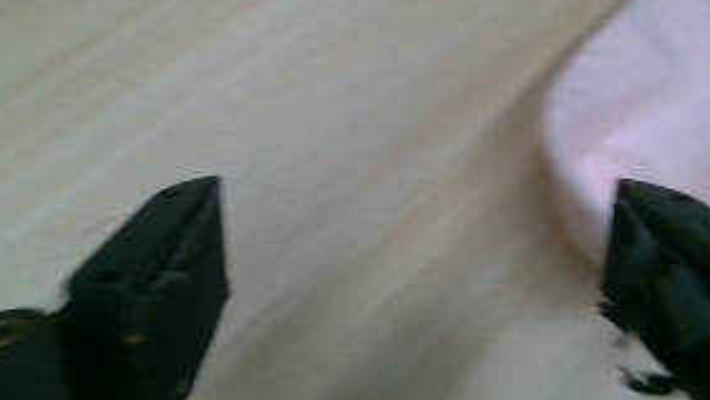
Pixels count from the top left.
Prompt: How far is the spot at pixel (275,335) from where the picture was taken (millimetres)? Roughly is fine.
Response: 127 millimeters

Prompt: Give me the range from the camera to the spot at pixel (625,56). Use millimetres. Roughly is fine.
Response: 167 millimeters

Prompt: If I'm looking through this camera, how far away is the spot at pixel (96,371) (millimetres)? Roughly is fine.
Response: 67 millimeters

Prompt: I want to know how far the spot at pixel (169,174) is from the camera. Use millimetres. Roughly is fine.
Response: 139 millimeters

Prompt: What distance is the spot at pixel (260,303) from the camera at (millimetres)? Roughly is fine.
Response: 130 millimeters

